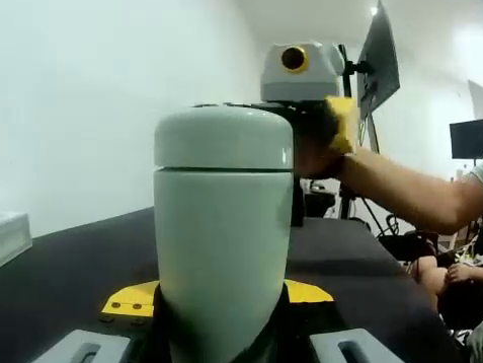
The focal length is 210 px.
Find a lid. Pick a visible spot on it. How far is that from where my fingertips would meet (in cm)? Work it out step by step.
Where the fingertips would meet: pixel (210, 272), depth ≈ 12.4 cm
Lid: pixel (209, 137), depth ≈ 6.6 cm
Ahead = object depth − fingertip depth = 6.6 − 12.4 = -5.8 cm
Right of the fingertips ≈ 0.1 cm
Down from the fingertips ≈ -6.7 cm
Straight-line distance = √(ahead² + right² + down²) = √((-5.8)² + 0.1² + (-6.7)²) = 8.9 cm
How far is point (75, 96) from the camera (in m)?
0.409
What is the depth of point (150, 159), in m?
0.710
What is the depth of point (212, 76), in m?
1.102
